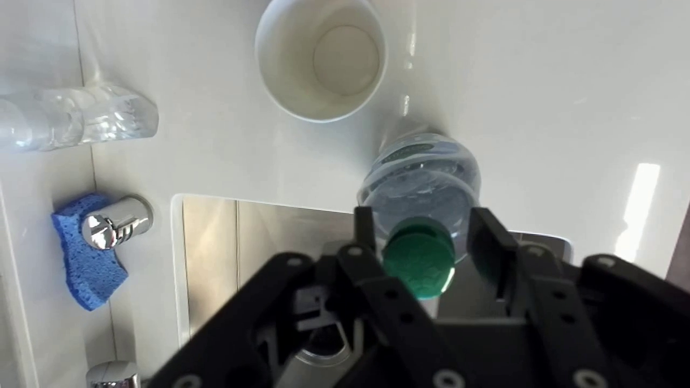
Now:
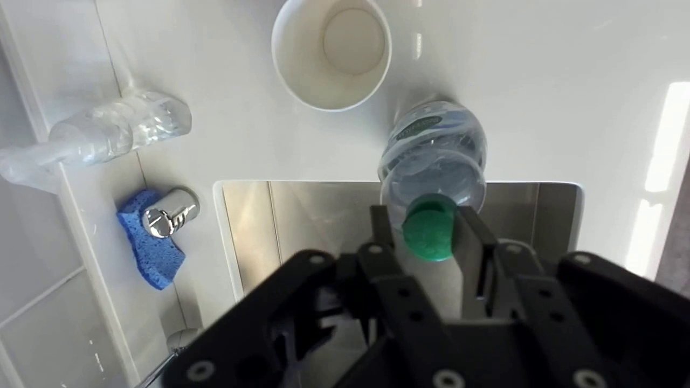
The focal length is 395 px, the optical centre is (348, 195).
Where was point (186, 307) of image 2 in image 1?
[120, 334]
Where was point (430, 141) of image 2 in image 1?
[419, 165]
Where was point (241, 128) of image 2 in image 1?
[212, 138]
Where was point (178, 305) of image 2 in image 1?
[111, 331]
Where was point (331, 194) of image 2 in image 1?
[303, 229]
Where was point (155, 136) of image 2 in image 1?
[113, 133]
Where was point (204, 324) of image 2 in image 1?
[137, 357]
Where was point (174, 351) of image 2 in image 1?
[94, 385]
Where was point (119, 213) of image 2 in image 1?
[55, 215]
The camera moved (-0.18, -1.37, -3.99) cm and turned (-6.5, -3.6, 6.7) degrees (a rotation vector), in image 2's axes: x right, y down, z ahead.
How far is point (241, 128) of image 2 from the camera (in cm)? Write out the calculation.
Match in image 1: (212, 138)
Lens distortion: small
Corrected for the turn = (212, 138) rotated by (6.5, 3.6, -6.7) degrees = (228, 108)
Parallax in y = 108 - 128 = -20 px
Pixels from centre = 108 - 195 = -87 px
Depth = (focal length * move down - pixels from centre * move ahead) / parallax = (395 * (-1.37) - (-87) * (-3.99)) / (-20) = (-541.15 - 347.13) / (-20) = -888.28 / (-20) = 44.4 cm
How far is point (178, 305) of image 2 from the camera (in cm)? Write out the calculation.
Match in image 1: (111, 331)
Lens distortion: small
Corrected for the turn = (111, 331) rotated by (6.5, 3.6, -6.7) degrees = (164, 302)
Parallax in x = 164 - 178 = -14 px
Pixels from centre = 164 - 348 = -184 px
Depth = (focal length * move right - pixels from centre * move ahead) / parallax = (395 * (-0.18) - (-184) * (-3.99)) / (-14) = (-71.1 - 734.16) / (-14) = -805.26 / (-14) = 57.5 cm
